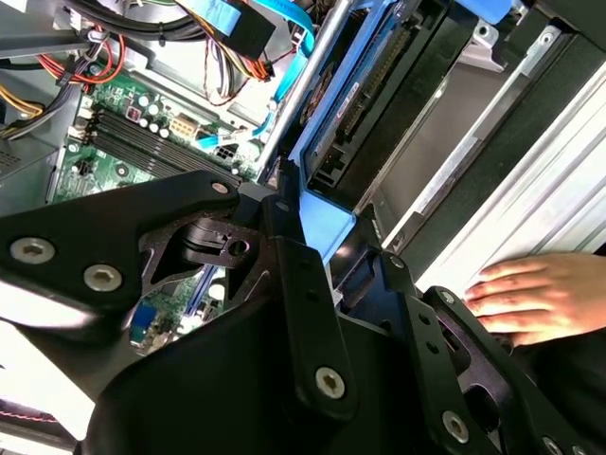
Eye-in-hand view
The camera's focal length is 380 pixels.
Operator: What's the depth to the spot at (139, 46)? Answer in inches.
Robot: It's about 11.6 inches away.
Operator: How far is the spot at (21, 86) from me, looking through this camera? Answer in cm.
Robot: 30.9 centimeters.
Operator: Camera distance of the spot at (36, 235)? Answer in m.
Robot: Maybe 0.066 meters.
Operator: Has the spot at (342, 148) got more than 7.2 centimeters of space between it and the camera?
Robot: Yes
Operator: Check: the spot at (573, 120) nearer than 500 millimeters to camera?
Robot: Yes
